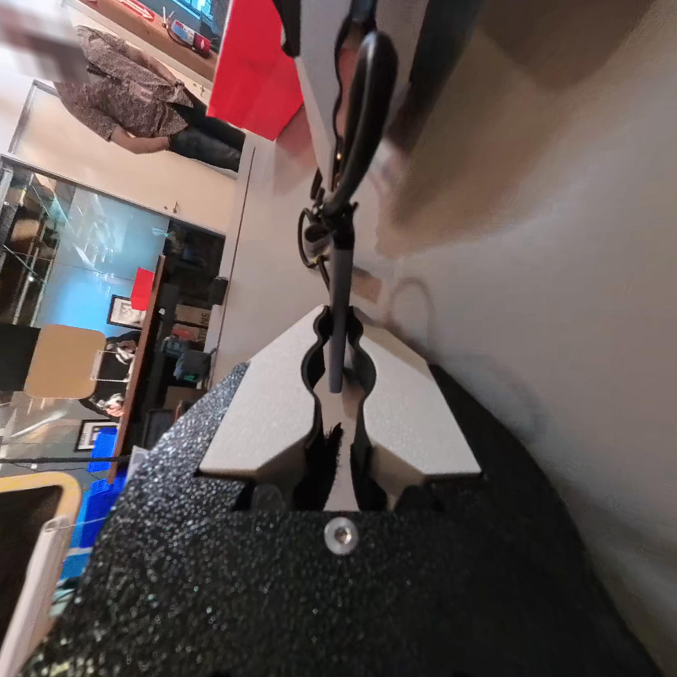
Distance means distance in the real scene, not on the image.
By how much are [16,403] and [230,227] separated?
12.302 feet

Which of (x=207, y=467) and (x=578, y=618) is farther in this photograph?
(x=207, y=467)

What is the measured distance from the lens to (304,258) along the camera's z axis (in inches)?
10.51

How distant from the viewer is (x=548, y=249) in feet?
0.323

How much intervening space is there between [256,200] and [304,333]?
0.494 meters

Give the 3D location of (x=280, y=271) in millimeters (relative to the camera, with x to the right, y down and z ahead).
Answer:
(-68, -77, 331)

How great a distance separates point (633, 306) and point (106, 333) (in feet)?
13.662

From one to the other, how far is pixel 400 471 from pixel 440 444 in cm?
1.2

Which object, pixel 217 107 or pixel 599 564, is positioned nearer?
pixel 599 564

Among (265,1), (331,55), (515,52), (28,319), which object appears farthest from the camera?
(28,319)

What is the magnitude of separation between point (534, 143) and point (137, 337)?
8.159 feet

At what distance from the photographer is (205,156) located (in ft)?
7.174

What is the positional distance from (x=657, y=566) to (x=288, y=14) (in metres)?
0.244

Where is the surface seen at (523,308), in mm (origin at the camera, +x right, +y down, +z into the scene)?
(66, -11, 102)

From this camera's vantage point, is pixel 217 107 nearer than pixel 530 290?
No

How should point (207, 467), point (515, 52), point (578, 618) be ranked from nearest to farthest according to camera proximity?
point (578, 618)
point (207, 467)
point (515, 52)

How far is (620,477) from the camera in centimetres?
7.4

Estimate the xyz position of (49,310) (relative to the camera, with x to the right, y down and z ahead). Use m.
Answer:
(-3.043, -0.295, 2.988)

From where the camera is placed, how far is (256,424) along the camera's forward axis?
0.242ft

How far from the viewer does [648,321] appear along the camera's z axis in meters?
0.075

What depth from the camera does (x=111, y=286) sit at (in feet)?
10.807

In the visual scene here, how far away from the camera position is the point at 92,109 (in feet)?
6.124

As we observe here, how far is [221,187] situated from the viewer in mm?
4109
